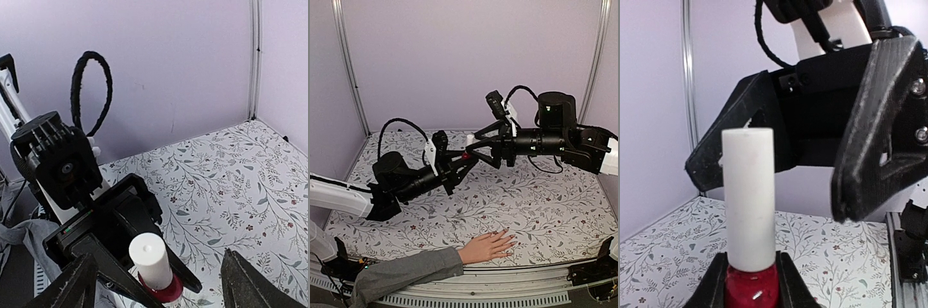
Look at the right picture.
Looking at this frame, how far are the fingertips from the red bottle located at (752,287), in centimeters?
3.6
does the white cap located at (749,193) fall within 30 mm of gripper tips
No
